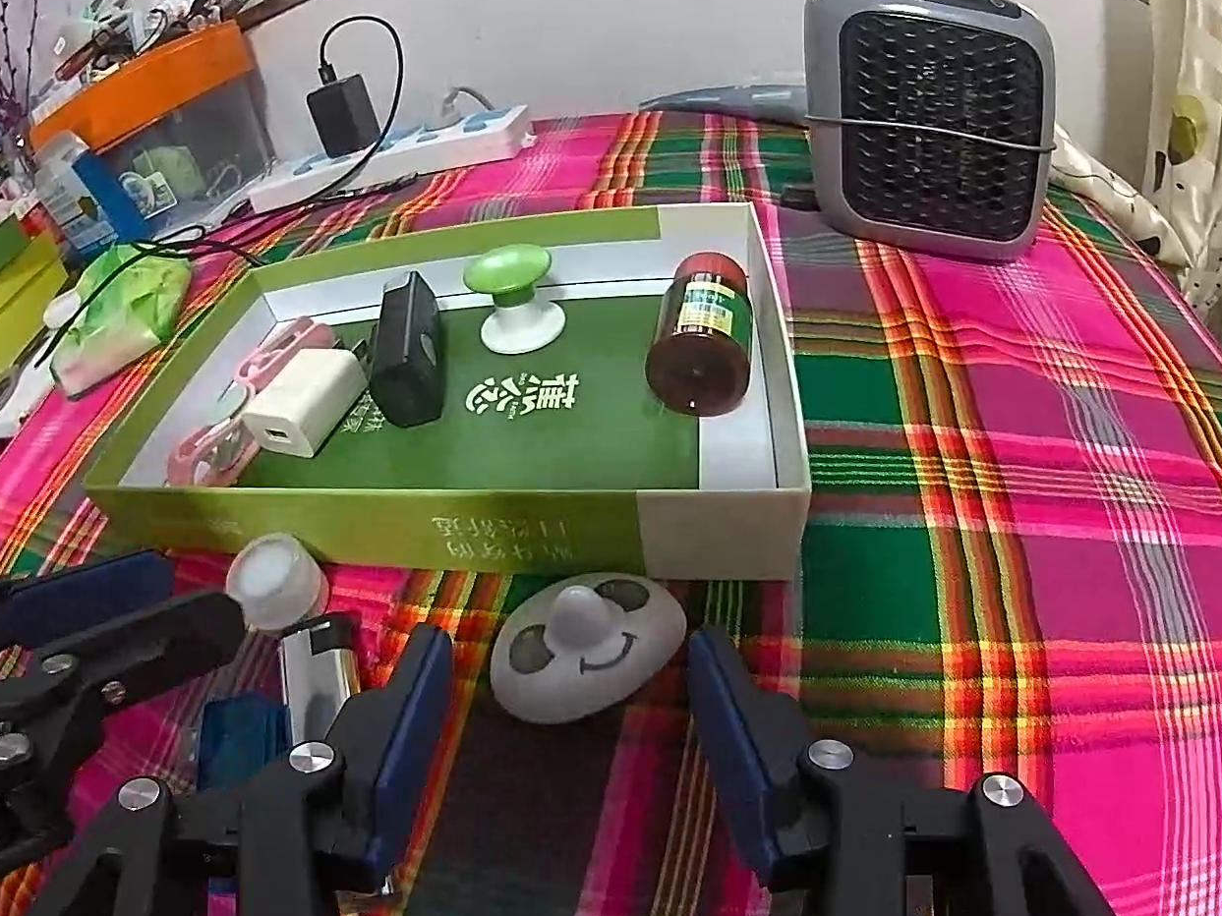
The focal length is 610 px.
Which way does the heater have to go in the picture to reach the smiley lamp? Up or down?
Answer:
Down.
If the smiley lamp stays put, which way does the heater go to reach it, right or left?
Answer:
Left.
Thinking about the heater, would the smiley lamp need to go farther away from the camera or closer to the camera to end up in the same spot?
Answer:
Farther.
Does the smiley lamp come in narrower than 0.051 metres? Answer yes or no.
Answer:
Yes.
